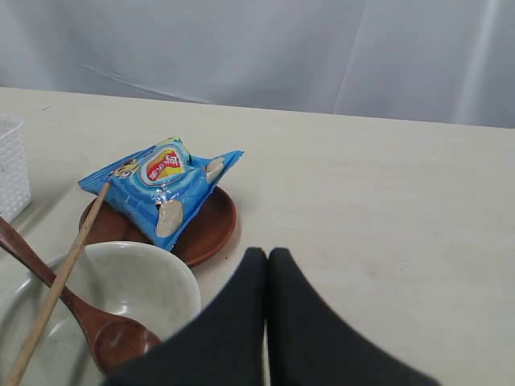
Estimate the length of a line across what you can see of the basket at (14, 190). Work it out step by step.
True span ≈ 10.2 cm
Edges: (15, 117), (15, 217)
Span in pixels = 217 - 117 = 100 px
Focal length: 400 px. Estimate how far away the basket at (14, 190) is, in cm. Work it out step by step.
Depth = focal length × true span / span in pixels = 400 × 10.2 / 100 = 40.8 cm
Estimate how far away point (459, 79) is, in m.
0.840
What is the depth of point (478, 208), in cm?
47.5
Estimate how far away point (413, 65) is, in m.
0.831
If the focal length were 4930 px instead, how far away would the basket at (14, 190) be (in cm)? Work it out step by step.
Depth = focal length × true span / span in pixels = 4930 × 10.2 / 100 = 502.9 cm
